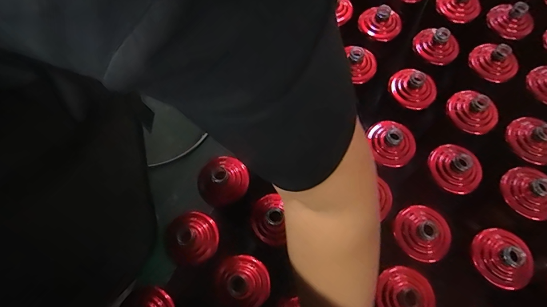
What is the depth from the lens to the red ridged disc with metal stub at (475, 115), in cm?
53.8
